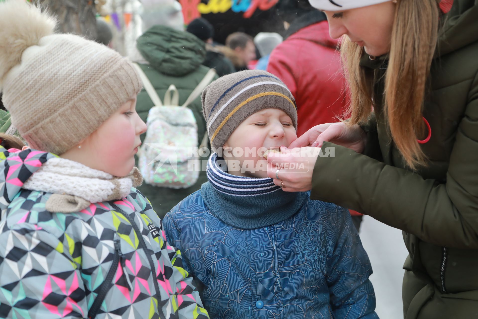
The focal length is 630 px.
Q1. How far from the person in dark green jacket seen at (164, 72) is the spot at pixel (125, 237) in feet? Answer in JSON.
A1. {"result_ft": 3.0}

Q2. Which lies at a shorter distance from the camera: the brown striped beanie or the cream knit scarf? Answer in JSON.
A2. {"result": "cream knit scarf"}

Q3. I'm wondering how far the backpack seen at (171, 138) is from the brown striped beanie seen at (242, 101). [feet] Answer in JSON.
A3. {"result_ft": 1.7}

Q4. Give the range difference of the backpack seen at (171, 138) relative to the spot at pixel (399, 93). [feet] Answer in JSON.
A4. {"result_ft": 2.4}

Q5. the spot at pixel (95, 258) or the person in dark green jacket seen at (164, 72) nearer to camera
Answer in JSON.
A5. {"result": "spot at pixel (95, 258)"}

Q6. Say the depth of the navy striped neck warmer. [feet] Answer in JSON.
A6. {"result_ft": 4.6}

